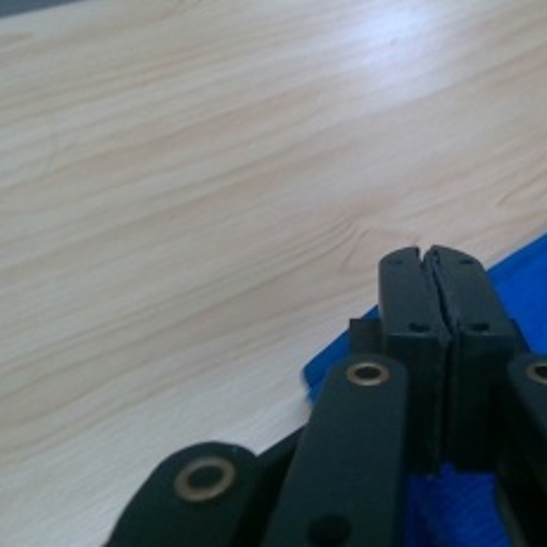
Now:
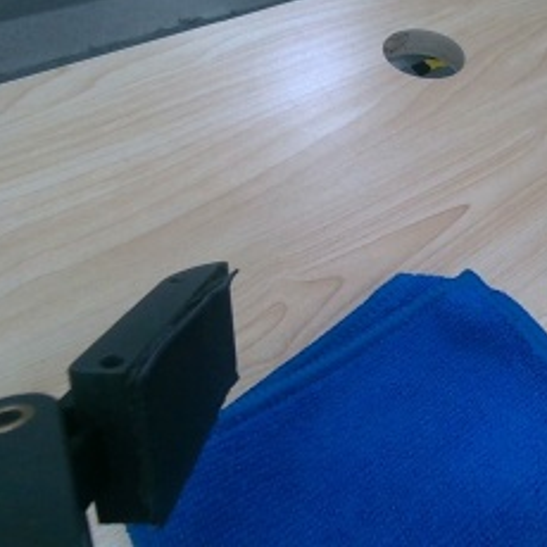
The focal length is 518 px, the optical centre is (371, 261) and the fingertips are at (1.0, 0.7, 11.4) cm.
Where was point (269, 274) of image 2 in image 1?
[541, 143]
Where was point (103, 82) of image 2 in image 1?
out of view
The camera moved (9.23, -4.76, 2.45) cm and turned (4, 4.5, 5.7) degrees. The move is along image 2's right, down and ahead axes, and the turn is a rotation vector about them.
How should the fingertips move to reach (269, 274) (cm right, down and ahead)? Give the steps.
Match in image 1: (541, 143)
Lens distortion: small
Corrected for the turn = (541, 143) rotated by (-4, -4.5, -5.7) degrees = (485, 169)
Shift in x = 485 - 269 = 216 px
Pixels from centre = 485 - 371 = 114 px
Depth = (focal length * move right - pixels from centre * move ahead) / shift = (518 * 9.23 - 114 * 2.45) / 216 = (4781.14 - 279.3) / 216 = 4501.84 / 216 = 20.8 cm
Right of the camera = (x - centre x) * depth / focal length = (269 - 371) * 20.8 / 518 = -4.1 cm
Down from the camera = (y - centre y) * depth / focal length = (274 - 261) * 20.8 / 518 = 0.5 cm
Offset = (right, down, depth) - fingertips = (-4.1, 0.5, 20.8) - (1.0, 0.7, 11.4) = (-5.1, -0.2, 9.4) cm
Would the fingertips close on that exact spot? no
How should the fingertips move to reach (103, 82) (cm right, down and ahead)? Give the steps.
Match in image 1: out of view, so can't triangulate
Depth by eye: about 26.4 cm
Right of the camera: about -13.8 cm
Down from the camera: about -9.3 cm
Offset = (right, down, depth) - fingertips = (-13.8, -9.3, 26.4) - (1.0, 0.7, 11.4) = (-14.8, -10.0, 15.0) cm
Would the fingertips close on that exact spot? no
